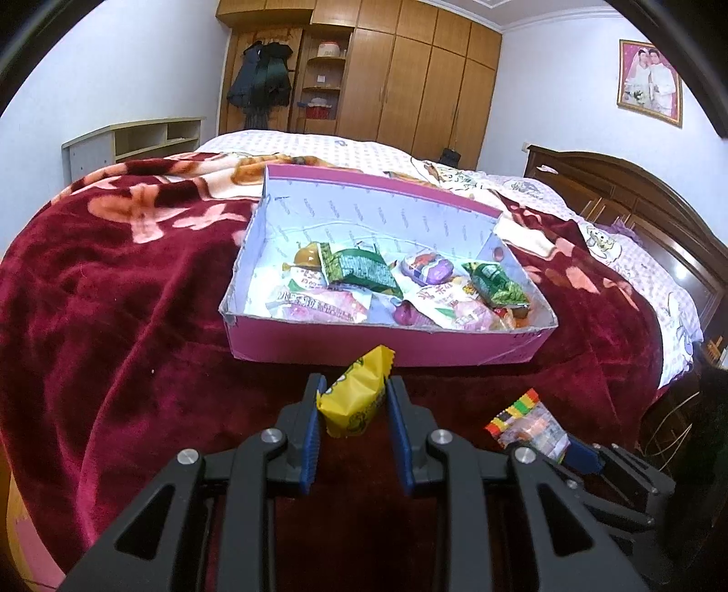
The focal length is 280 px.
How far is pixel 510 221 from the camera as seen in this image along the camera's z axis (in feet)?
2.10

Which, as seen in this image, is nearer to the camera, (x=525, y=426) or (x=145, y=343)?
(x=525, y=426)

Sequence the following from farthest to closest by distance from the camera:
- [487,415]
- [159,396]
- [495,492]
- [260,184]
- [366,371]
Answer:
[260,184], [487,415], [159,396], [366,371], [495,492]

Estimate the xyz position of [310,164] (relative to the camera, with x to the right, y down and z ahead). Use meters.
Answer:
(-0.110, -0.388, 0.661)

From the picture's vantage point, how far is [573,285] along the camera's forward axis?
15.09 inches

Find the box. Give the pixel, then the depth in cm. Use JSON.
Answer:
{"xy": [318, 341], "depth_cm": 17.4}

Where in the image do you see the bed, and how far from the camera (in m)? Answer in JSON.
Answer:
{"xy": [113, 283], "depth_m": 0.178}

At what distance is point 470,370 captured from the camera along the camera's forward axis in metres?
0.23

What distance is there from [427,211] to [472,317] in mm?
141

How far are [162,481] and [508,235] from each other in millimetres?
689

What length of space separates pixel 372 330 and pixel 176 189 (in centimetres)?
38.7

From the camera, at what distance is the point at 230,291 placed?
167 millimetres

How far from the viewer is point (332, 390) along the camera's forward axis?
0.11 meters

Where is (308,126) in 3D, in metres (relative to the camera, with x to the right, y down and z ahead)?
(-0.464, -1.996, 2.530)

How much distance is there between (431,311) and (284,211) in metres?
0.18

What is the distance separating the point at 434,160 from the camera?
263.2cm

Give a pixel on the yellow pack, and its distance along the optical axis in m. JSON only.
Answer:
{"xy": [352, 396], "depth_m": 0.104}

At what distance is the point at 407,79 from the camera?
2.05 m

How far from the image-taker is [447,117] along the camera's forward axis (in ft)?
7.60

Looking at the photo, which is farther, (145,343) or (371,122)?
(371,122)
